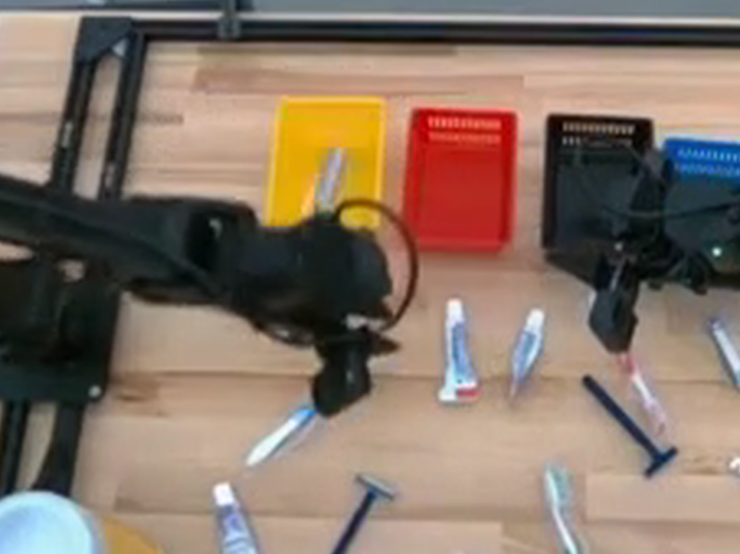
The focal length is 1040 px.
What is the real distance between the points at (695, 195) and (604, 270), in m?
0.137
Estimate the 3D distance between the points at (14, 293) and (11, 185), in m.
0.213
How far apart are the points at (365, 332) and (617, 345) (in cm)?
21.4
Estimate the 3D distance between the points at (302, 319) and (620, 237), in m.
0.268
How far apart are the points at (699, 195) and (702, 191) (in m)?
0.004
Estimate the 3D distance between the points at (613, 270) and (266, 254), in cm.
30.6
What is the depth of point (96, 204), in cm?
74.7
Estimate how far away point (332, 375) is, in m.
0.850
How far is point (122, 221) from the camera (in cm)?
75.1
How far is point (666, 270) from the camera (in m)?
0.879
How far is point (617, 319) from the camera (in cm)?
85.7
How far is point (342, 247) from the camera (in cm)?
79.3
